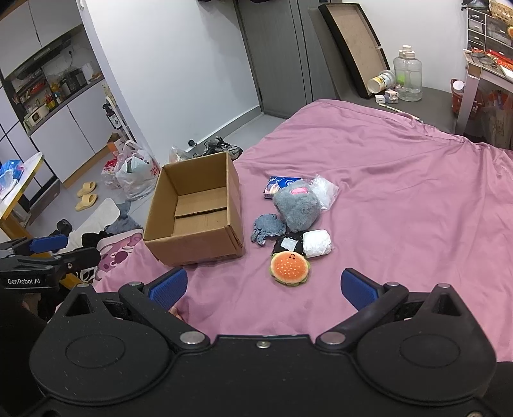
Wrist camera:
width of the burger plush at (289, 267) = 61 millimeters
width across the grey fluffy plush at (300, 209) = 65 millimeters
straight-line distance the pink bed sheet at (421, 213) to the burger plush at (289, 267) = 272 millimeters
